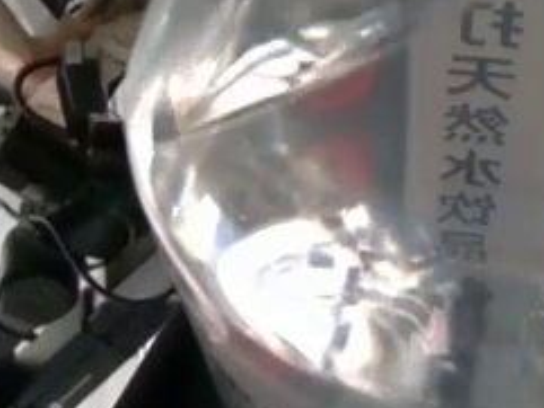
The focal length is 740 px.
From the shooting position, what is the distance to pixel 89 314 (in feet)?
1.933

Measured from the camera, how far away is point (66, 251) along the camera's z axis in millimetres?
564

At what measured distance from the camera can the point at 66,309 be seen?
58.9 centimetres

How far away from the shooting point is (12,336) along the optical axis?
599 mm

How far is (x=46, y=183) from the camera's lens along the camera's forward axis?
1.811 feet
